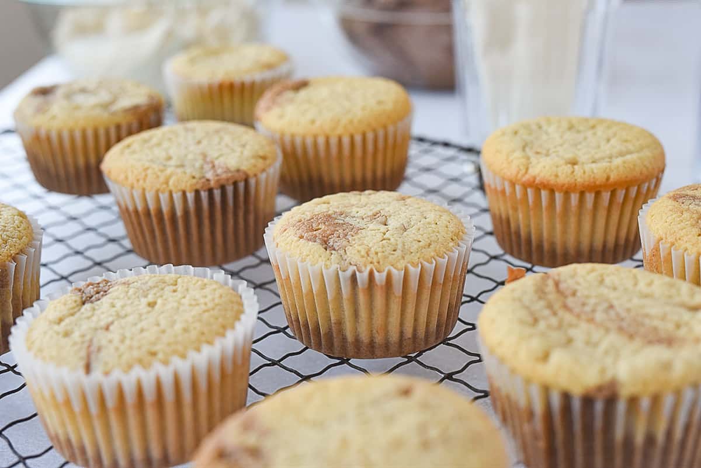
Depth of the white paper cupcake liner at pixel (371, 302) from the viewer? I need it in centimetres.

37.5 centimetres.

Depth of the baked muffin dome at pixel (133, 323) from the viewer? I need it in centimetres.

34.1 centimetres.

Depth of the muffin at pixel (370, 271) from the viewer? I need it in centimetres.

36.8 centimetres.

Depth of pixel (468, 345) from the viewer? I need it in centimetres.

39.7 centimetres.

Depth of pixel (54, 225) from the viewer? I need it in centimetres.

48.0 centimetres.

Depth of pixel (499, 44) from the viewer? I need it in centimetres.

50.6 centimetres.

